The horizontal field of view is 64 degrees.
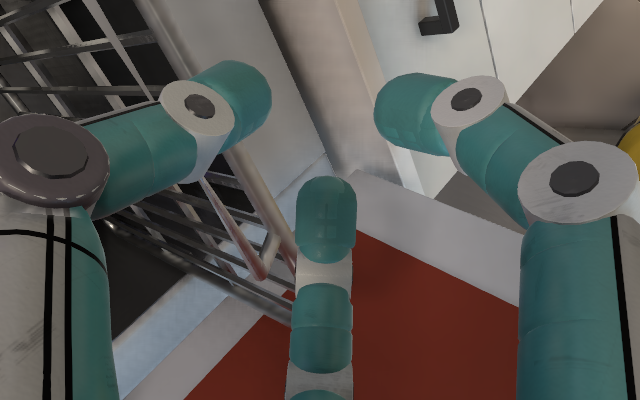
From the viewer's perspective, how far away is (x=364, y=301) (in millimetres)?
280

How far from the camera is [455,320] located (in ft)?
0.858

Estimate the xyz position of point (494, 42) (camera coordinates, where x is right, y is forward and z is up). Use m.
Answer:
(0.156, 0.457, 0.141)

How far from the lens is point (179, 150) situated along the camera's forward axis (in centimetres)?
8.3

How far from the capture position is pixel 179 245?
0.347 m

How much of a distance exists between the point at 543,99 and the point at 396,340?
1.001m

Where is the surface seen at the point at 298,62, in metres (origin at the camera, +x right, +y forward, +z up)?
(-0.015, 0.352, 0.095)

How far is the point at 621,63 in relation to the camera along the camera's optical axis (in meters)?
0.952

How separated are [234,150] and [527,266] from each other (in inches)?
4.43

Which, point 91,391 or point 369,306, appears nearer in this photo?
point 91,391

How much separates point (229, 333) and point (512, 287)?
0.510 ft

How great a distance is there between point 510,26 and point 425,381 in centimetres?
35.9

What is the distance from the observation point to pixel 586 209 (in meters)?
0.065

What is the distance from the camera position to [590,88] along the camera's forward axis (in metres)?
1.022

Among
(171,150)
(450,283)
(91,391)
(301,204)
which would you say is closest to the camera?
(91,391)

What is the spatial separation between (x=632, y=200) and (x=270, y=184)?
29.2cm

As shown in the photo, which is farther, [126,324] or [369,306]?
[126,324]

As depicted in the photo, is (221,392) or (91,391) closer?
(91,391)

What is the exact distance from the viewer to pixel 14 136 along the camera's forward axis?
66 mm

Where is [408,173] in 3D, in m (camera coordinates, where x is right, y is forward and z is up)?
(0.063, 0.365, 0.019)

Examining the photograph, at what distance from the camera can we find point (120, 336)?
293mm

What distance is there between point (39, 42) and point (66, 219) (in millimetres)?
475

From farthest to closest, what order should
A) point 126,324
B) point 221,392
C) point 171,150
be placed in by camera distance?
point 126,324
point 221,392
point 171,150
